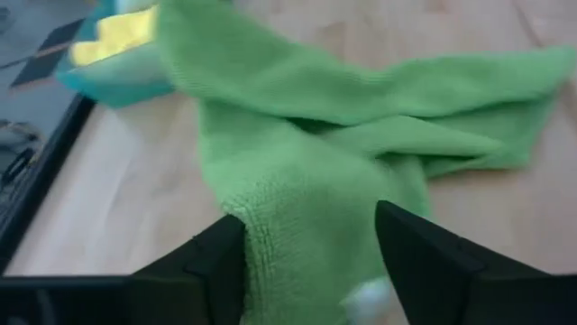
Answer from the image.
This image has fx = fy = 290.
If you measured straight from the spot at pixel (561, 193) to the spot at pixel (355, 251) with a ruler, what would you get in millimetres? Return JSON.
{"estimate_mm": 127}

Could you tell me how far apart the spot at pixel (292, 85) and the spot at pixel (505, 250) really are in millimetres? Return JSON.
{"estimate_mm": 164}

Which is at a greater distance from the camera, the spot at pixel (505, 250) or the spot at pixel (520, 48)? Return JSON.
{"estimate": "spot at pixel (520, 48)"}

What's the camera's distance to the spot at pixel (292, 85) in millimetres? Return JSON.
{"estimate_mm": 207}

what depth is the spot at pixel (355, 251) at
I need it in millimetres. Return JSON.
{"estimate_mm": 141}

What's the range from the camera to the spot at pixel (315, 131) in millimetres? Return JSON.
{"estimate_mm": 212}

Relative to the camera, is the spot at pixel (561, 193) farther off than the spot at pixel (290, 227)? Return JSON.
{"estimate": true}

